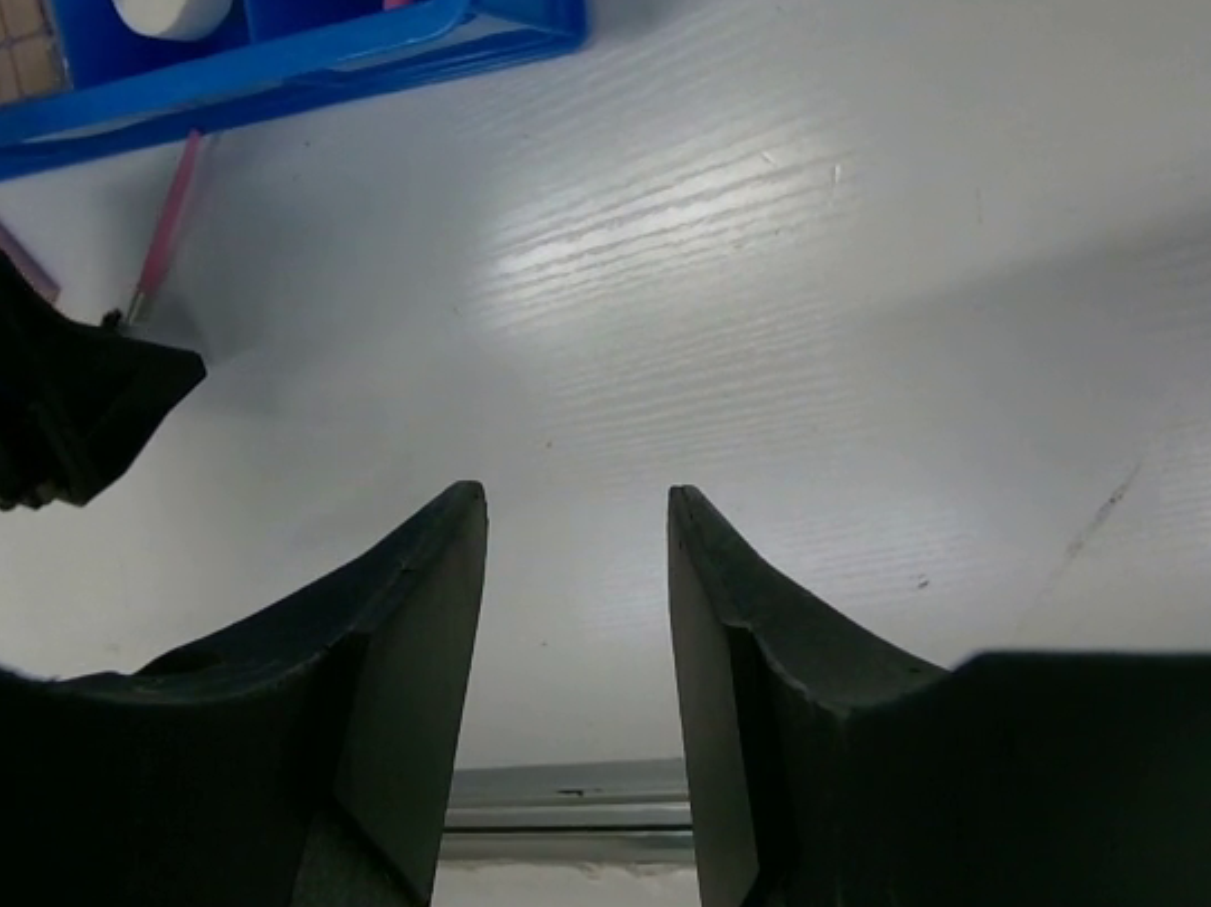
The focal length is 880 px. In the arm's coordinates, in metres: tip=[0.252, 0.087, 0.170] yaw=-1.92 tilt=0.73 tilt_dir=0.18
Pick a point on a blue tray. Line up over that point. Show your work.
Blue tray: pixel (307, 41)
Where the gripper would land: (792, 340)
Gap right in the picture ~ -0.112 m
Gap up in the picture ~ 0.088 m
Picture right, in the arm's axes = (cos(yaw), sin(yaw)) = (cos(-1.92), sin(-1.92)) = (-0.342, -0.940)
Picture up, in the arm's axes = (-sin(yaw), cos(yaw)) = (0.940, -0.342)
Move = gap right * picture right + gap up * picture up = -0.112 * (-0.342, -0.940) + 0.088 * (0.940, -0.342) = (0.121, 0.075) m
Target = tip + move = (0.252, 0.087) + (0.121, 0.075) = (0.373, 0.162) m
Distance to move = sqrt(0.121**2 + 0.075**2) = 0.142 m
Lined up already (within 0.02 m)? 0.142 >= 0.02, so no
